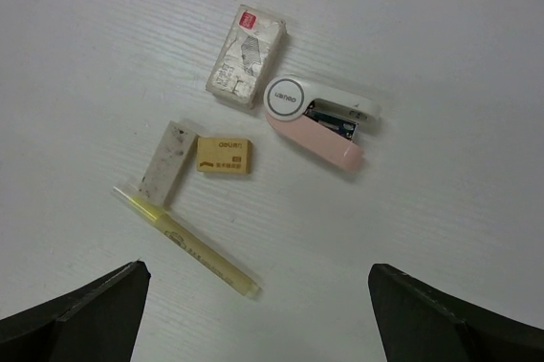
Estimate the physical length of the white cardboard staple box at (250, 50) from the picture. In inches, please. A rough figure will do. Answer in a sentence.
The span of the white cardboard staple box at (250, 50) along its longest direction is 2 inches.

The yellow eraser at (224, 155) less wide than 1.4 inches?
yes

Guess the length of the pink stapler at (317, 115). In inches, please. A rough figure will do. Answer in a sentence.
The span of the pink stapler at (317, 115) along its longest direction is 2 inches.

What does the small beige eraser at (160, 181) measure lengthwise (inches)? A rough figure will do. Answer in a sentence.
The longest measurement of the small beige eraser at (160, 181) is around 2 inches.

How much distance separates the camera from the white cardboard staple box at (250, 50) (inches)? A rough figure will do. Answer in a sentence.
From the viewpoint of this photo, the white cardboard staple box at (250, 50) is 9 inches away.

